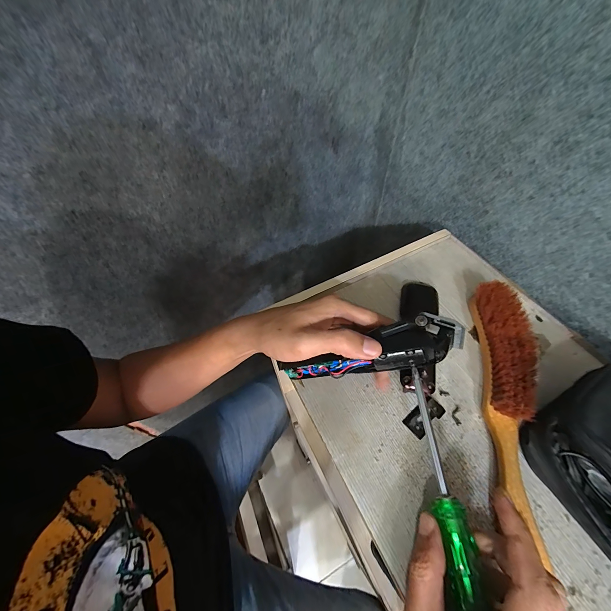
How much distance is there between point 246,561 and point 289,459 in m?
0.614

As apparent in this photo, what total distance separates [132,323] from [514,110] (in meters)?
0.676

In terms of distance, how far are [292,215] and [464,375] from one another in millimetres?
415

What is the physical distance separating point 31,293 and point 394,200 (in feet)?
2.039

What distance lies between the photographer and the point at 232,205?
0.480m

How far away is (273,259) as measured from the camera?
0.620 metres

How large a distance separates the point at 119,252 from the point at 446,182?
517 millimetres

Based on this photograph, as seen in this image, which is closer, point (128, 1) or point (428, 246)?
point (128, 1)

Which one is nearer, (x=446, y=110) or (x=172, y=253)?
(x=446, y=110)

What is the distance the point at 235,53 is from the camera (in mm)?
338

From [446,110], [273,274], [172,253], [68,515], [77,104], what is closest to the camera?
[68,515]

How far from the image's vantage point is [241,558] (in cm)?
46.5

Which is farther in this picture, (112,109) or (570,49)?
(112,109)

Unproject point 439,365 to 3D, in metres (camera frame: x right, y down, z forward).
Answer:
(0.145, 0.065, 0.305)

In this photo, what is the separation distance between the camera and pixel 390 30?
40.2 centimetres

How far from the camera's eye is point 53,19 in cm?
25.8

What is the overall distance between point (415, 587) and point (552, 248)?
1.208ft

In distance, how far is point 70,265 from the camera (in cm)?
41.8

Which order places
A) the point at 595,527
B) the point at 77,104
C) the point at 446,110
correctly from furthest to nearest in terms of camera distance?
the point at 446,110, the point at 77,104, the point at 595,527

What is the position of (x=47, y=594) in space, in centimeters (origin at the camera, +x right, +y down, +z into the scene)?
(-18.4, 20.5, 20.1)

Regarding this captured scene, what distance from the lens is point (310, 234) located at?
629mm

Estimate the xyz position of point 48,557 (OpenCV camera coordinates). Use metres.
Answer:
(-0.190, 0.186, 0.208)

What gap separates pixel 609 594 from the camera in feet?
0.669
